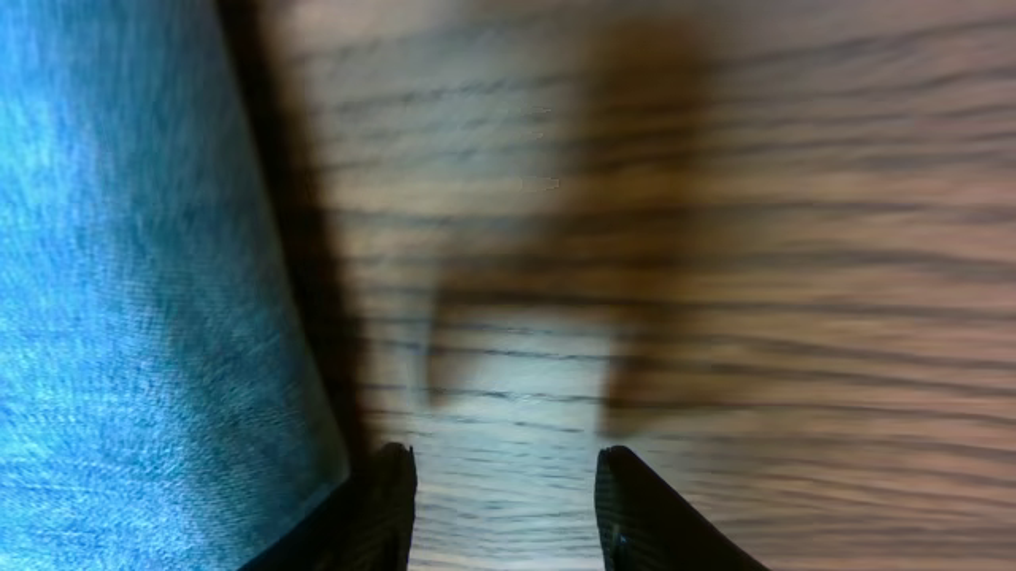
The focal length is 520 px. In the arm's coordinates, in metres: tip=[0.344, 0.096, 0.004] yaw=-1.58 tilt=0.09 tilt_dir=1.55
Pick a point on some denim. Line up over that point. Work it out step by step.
Denim: pixel (175, 454)
Going straight down, the gripper lands at: (508, 425)
Gap right in the picture ≈ -0.063 m
Gap up in the picture ≈ 0.000 m
Picture right, in the arm's axes = (cos(yaw), sin(yaw)) = (cos(-1.58), sin(-1.58)) = (-0.009, -1.000)
Picture up, in the arm's axes = (-sin(yaw), cos(yaw)) = (1.000, -0.009)
Move = gap right · picture right + gap up · picture up = -0.063 · (-0.009, -1.000) + 0.000 · (1.000, -0.009) = (0.001, 0.063) m
Goal = tip + move = (0.344, 0.096) + (0.001, 0.063) = (0.345, 0.159) m
Distance to move = √(0.001² + 0.063²) = 0.063 m
Lined up to begin with (within 0.02 m)? 0.063 ≥ 0.02, so no
